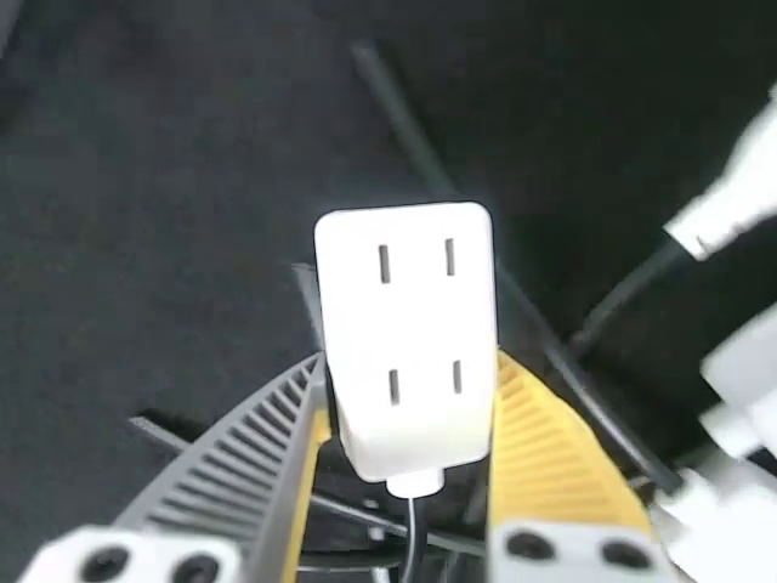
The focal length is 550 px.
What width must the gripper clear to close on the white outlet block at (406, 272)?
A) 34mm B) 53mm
A
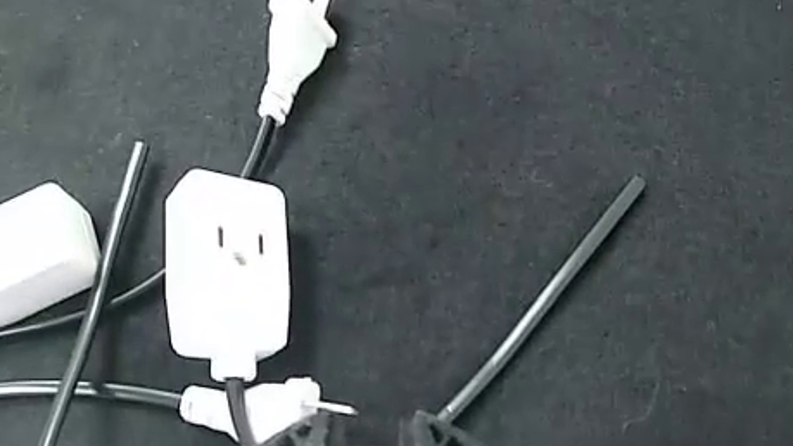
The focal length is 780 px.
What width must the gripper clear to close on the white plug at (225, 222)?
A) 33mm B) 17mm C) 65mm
A
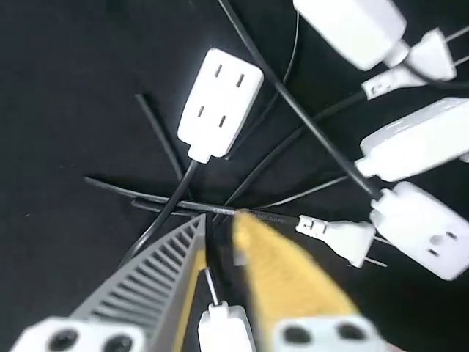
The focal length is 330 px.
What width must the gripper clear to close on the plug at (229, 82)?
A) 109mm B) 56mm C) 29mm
C
